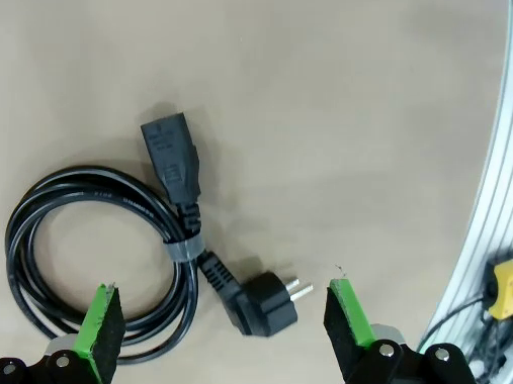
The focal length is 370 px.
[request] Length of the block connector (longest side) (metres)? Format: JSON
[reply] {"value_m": 0.060}
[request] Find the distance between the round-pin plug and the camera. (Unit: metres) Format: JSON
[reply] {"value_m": 0.201}
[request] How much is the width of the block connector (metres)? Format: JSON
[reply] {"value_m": 0.021}
